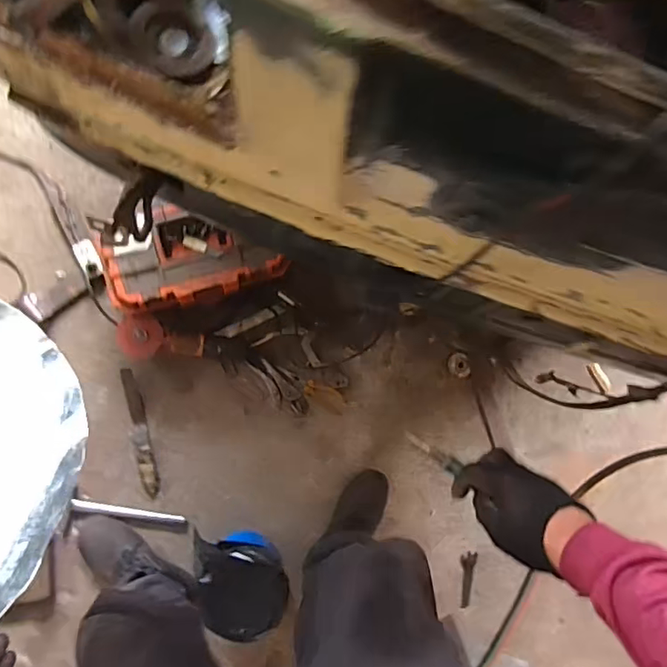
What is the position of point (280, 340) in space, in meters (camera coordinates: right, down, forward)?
(-0.135, 0.019, 1.355)

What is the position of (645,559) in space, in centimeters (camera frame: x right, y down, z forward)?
(25.7, 18.6, 43.9)

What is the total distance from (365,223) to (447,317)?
0.940m

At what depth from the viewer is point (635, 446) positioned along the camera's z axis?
153.9 cm

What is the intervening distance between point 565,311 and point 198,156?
1.398 feet

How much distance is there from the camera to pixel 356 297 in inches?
55.53

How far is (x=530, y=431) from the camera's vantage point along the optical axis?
4.924 ft

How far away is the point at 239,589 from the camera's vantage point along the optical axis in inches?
43.93

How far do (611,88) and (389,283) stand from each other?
3.358 ft

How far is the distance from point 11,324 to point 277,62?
0.543 meters

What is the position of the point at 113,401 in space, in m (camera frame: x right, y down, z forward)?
(-0.538, 0.168, 1.310)

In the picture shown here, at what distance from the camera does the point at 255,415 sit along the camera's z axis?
135.3cm

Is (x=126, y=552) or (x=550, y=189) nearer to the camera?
(x=550, y=189)

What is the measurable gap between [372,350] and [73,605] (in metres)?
0.975

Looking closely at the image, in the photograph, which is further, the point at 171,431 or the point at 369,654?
the point at 171,431

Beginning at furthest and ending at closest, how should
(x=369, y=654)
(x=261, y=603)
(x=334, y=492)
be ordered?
(x=334, y=492), (x=261, y=603), (x=369, y=654)

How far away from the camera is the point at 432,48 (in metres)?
0.367

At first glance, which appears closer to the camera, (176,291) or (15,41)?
(15,41)

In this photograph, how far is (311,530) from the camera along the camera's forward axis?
1.363 m

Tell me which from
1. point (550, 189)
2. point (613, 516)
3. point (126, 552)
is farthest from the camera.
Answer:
point (613, 516)

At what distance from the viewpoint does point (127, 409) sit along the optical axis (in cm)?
131.3

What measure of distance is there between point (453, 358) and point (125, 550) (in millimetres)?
946

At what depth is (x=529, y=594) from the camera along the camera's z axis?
1.442 metres
